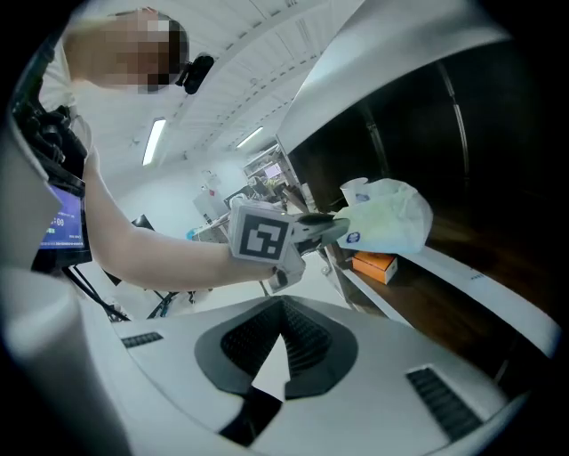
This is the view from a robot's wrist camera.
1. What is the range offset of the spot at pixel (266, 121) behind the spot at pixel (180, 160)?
Approx. 1.6 ft
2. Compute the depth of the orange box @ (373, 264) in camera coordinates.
Approx. 1.4 ft
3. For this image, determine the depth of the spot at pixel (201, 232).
Approx. 9.0 ft
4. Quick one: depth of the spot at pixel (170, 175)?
Approx. 9.1 ft
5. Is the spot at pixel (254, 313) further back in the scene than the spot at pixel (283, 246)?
Nope
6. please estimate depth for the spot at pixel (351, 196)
Approx. 1.0 ft
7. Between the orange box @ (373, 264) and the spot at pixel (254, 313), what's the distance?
Approx. 1.6 ft
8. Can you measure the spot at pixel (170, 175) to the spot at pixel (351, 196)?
Approx. 13.9 ft
